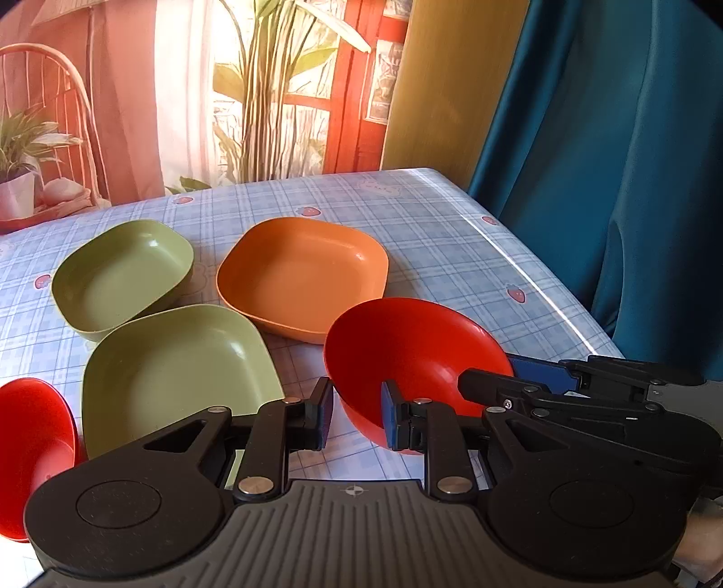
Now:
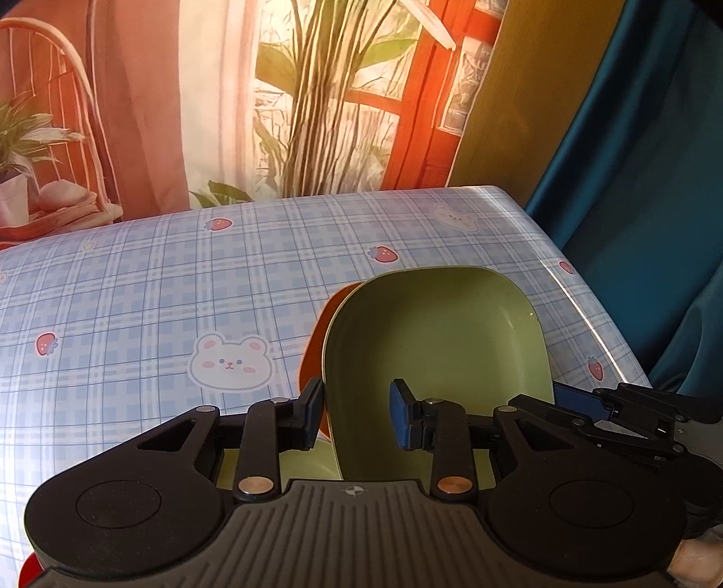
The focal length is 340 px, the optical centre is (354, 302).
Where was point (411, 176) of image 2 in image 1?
[347, 162]
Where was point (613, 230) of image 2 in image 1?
[534, 183]
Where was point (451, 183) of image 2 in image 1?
[384, 167]
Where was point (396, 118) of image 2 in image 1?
[326, 114]
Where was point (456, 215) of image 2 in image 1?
[382, 186]
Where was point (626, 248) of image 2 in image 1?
[546, 195]
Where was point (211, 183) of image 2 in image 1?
[182, 179]
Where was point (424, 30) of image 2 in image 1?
[341, 39]
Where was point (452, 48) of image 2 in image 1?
[368, 50]
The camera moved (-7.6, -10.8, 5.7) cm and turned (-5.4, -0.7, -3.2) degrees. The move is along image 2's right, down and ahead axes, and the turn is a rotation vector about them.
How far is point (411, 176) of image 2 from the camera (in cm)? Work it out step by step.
Match in image 1: (347, 162)
Lens distortion: too large to triangulate
Estimated depth ≈ 47.9 cm
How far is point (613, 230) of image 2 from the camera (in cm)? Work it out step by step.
Match in image 1: (534, 183)
Lens distortion: too large to triangulate
Estimated depth ≈ 37.4 cm
